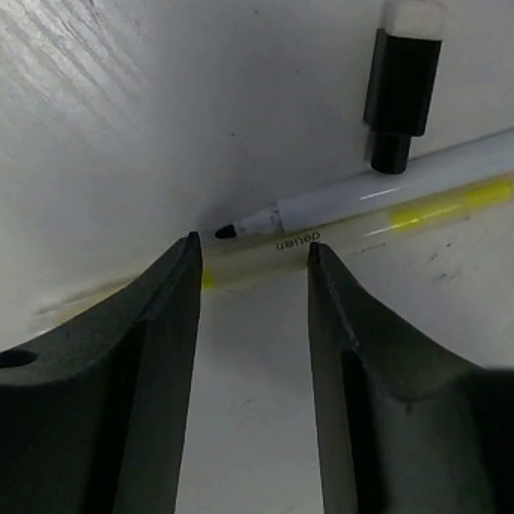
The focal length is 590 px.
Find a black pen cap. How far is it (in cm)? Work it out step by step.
Location: (412, 29)
Edge pixels: (386, 173), (415, 0)
Span in the image = √((415 - 386)² + (173 - 0)²) = 175 px
True span ≈ 4.2 cm
Depth = focal length · true span / span in the image = 590 · 4.2 / 175 = 14.2 cm
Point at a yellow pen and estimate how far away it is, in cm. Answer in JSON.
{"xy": [236, 262], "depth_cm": 16.1}
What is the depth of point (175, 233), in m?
0.156
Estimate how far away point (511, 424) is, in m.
0.032
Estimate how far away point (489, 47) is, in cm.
14.5
